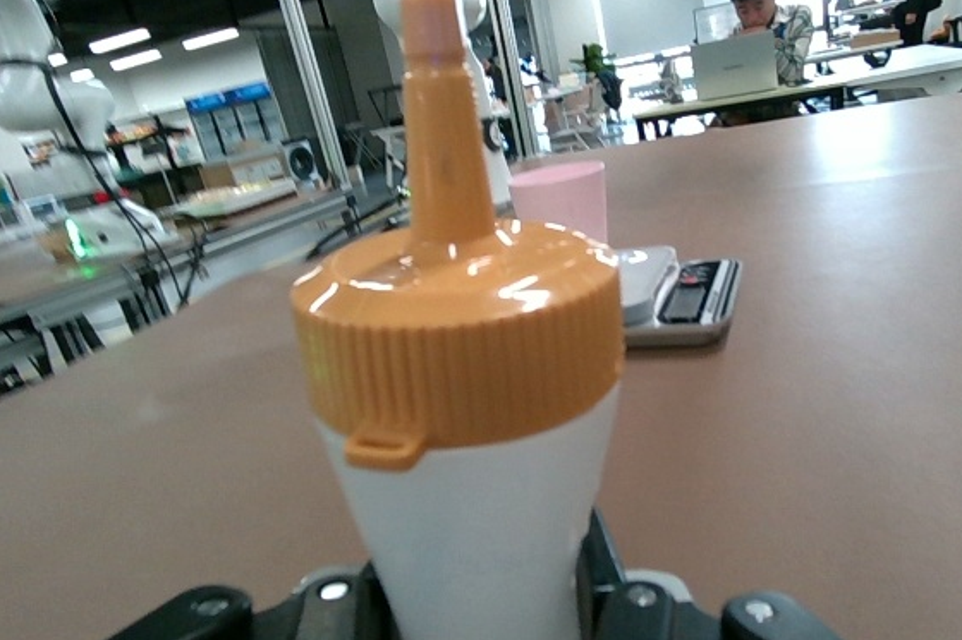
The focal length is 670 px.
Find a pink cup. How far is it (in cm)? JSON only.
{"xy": [566, 193], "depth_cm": 47.7}
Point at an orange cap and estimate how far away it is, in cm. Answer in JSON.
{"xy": [462, 330], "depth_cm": 8.9}
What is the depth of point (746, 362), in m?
0.419
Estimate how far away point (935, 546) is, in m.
0.247
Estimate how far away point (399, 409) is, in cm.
9.2
